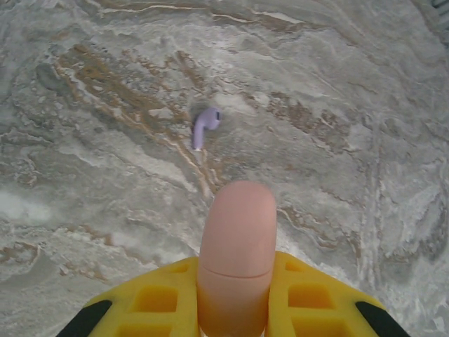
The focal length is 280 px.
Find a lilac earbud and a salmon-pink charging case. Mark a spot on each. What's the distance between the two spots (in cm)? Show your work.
Lilac earbud: pixel (208, 119), depth ≈ 19.4 cm
Salmon-pink charging case: pixel (237, 249), depth ≈ 6.7 cm
Gap across the image ≈ 5.7 cm
Depth gap = 19.4 - 6.7 = 12.7 cm
Straight-line distance = √(gap across the image² + depth gap²) = √(5.7² + 12.7²) = 13.9 cm
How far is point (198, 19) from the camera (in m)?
0.211
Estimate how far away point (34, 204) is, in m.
0.141
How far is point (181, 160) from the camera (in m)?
0.190
